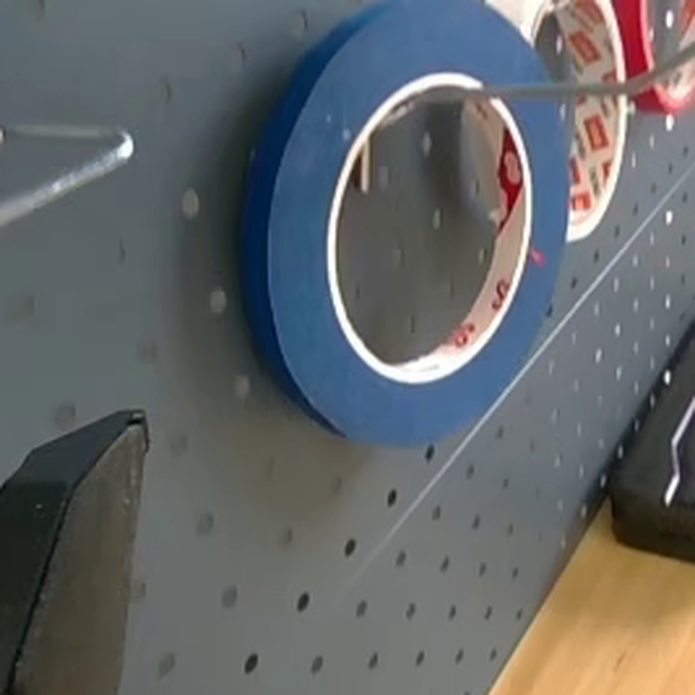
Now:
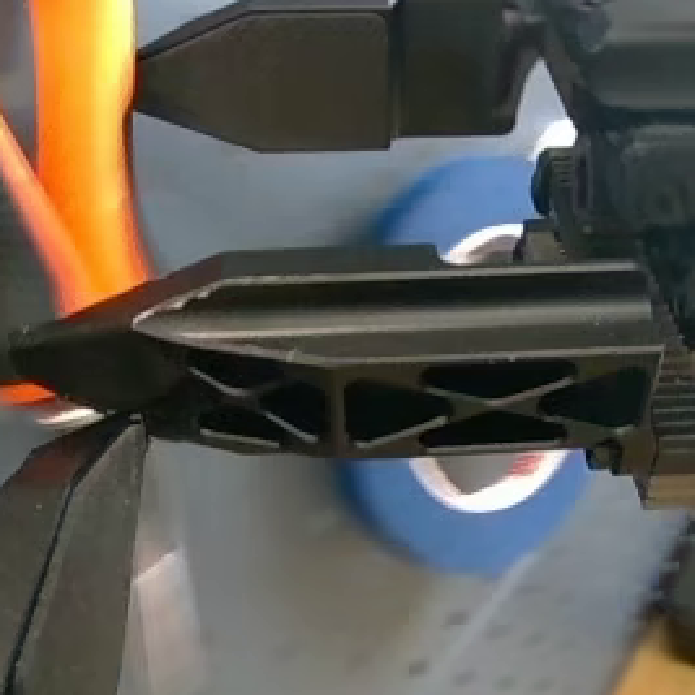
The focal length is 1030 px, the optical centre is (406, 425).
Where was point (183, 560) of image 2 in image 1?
hidden
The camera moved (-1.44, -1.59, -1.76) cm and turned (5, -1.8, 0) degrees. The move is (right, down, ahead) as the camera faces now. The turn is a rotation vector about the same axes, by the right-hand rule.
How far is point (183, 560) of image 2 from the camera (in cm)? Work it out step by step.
Same point in image 1: hidden, so can't triangulate
Estimated depth ≈ 32.5 cm
